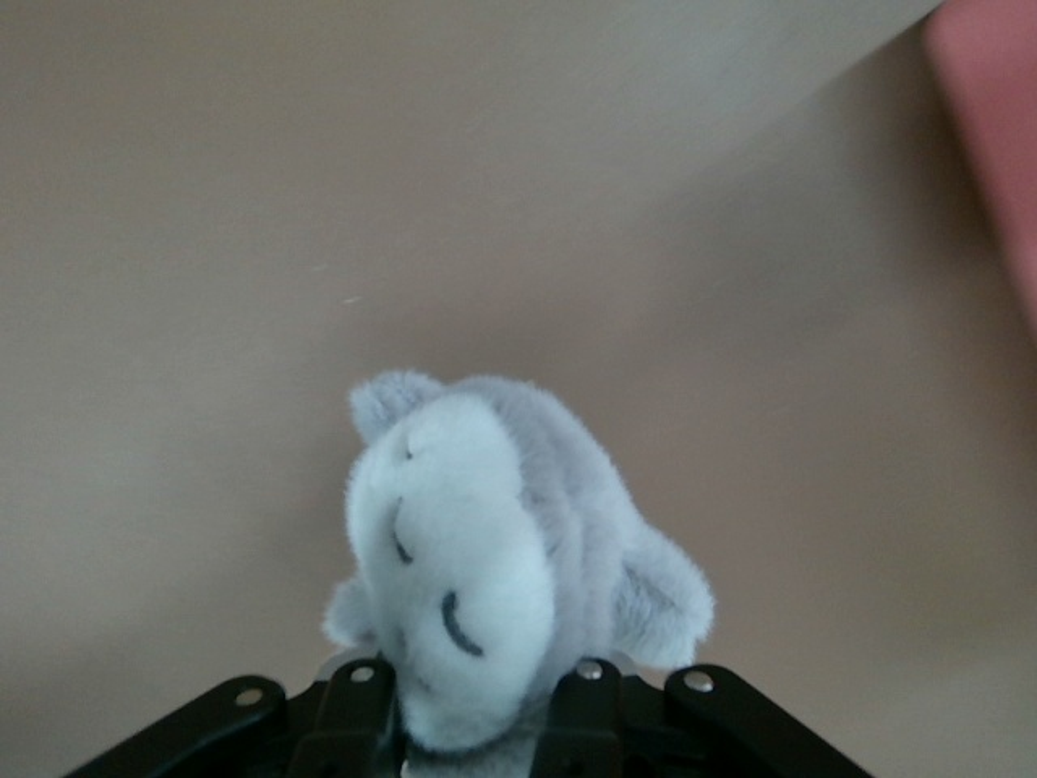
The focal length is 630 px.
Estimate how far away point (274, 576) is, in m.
0.396
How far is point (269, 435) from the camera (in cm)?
37.2
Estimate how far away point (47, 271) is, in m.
0.352
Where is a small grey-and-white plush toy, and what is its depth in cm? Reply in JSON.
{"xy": [512, 563], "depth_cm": 11.5}
